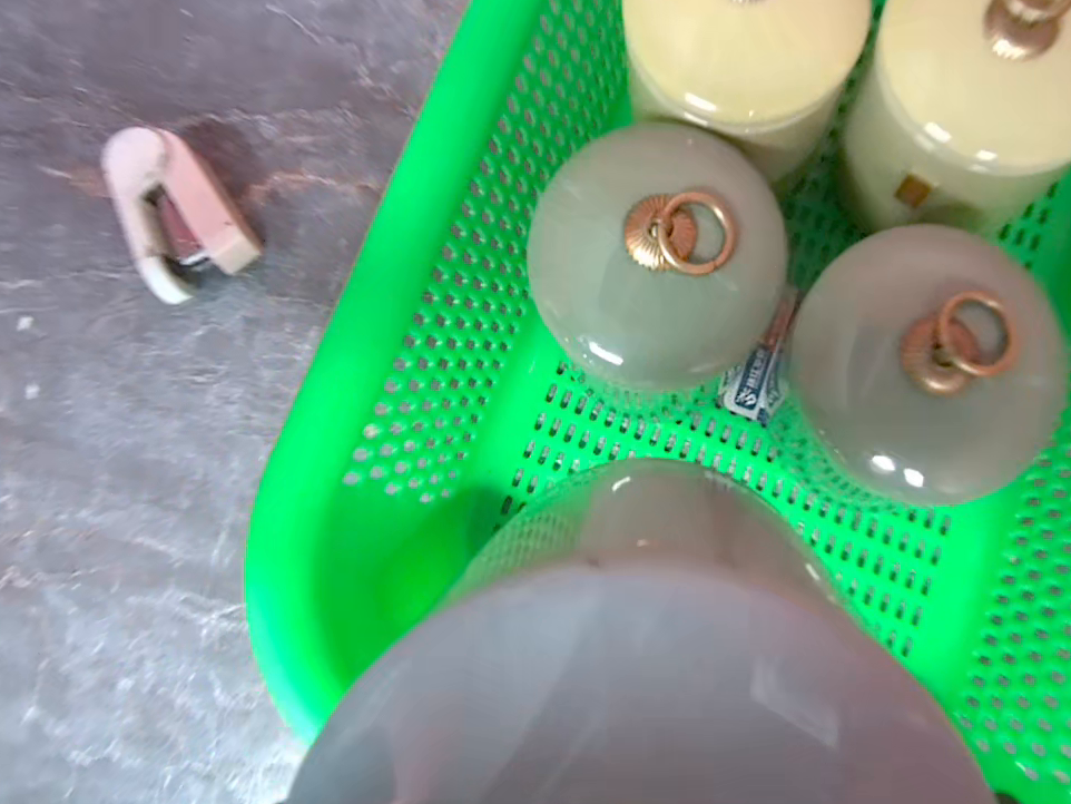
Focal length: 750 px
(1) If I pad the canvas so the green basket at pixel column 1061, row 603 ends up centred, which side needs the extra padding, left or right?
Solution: right
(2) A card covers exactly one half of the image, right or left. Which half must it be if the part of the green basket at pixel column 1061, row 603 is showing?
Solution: left
